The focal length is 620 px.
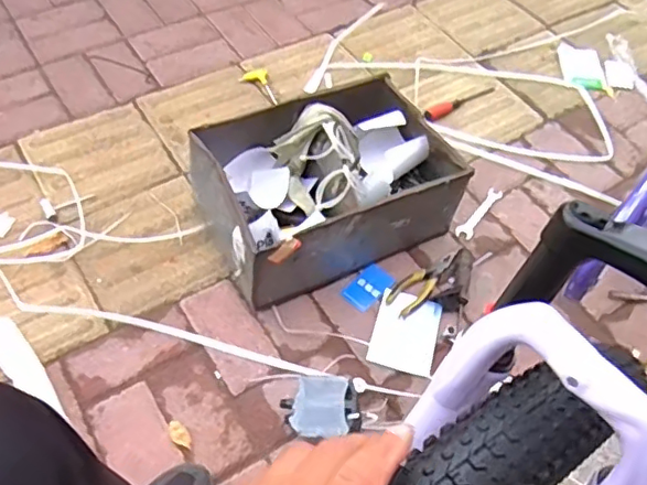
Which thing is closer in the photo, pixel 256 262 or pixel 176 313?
pixel 256 262

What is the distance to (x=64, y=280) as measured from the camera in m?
1.05

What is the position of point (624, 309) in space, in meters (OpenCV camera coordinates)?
(0.524, 0.116, 1.097)

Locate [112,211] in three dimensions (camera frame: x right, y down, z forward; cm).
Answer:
(-39.1, -5.8, 115.1)

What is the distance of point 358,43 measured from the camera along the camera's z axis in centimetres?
149.2

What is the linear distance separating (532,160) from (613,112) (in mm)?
254

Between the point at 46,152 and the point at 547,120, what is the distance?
3.465 feet

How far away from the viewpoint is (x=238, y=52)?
1450mm

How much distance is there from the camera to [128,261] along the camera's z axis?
108.4 cm

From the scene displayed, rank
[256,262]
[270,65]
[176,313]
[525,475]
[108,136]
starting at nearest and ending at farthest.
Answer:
[525,475] → [256,262] → [176,313] → [108,136] → [270,65]

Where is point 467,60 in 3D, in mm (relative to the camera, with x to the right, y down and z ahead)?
(341, -431, 1483)

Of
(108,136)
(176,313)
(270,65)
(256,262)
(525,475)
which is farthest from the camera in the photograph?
(270,65)

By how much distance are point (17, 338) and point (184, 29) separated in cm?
86.5

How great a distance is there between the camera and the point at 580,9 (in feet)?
5.37

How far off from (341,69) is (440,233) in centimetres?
49.5

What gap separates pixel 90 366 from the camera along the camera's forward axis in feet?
3.19

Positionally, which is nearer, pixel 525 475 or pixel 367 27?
pixel 525 475

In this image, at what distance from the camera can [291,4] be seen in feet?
5.22

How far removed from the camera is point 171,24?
4.950 ft

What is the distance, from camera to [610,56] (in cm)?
152.9

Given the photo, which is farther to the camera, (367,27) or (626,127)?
(367,27)

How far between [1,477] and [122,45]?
123.9 cm

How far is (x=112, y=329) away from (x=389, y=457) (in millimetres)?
803
